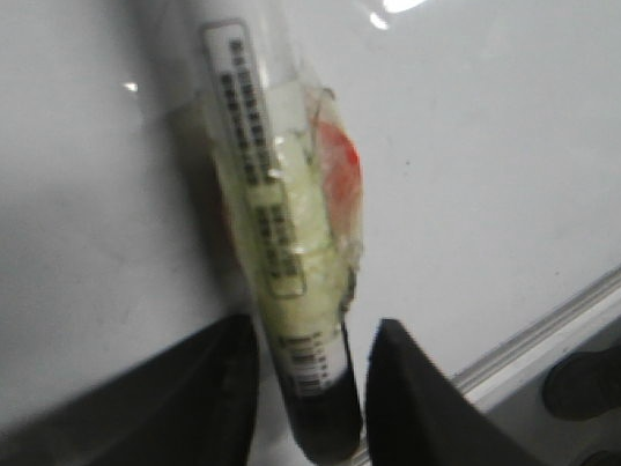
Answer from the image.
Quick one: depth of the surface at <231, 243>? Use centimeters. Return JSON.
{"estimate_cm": 8.7}
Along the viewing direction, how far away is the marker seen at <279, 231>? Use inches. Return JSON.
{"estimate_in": 3.2}
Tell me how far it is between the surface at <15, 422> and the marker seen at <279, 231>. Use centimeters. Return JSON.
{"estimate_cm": 5.9}
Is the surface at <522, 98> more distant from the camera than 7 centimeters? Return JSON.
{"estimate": true}
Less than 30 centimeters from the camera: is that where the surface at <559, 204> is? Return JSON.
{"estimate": true}
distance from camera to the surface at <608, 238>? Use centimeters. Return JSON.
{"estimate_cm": 18.2}
